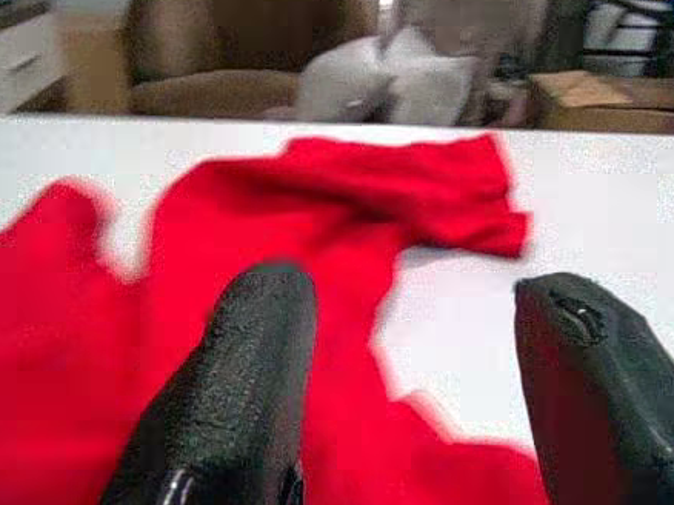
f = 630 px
Tell me the distance from the viewpoint to pixel <525, 370>.
9.7 cm

Which one is more distant from the lens: pixel <254, 273> or pixel <220, 394>?
Pixel <254, 273>

Now find how far pixel <220, 394> is from pixel <296, 481>.
2.0 cm

Out of pixel <373, 307> and pixel <576, 284>, which is closer in?
Pixel <576, 284>

What depth does the camera see pixel <243, 379> at?
6.7 cm

how far pixel <373, 307> from pixel <576, 284>
28.9 cm

In this picture, how far from the camera is pixel <296, 481>?
7.8 cm

How far would I have to move to get from pixel <243, 379> to pixel <525, 370> in a straight line?
4.9 cm

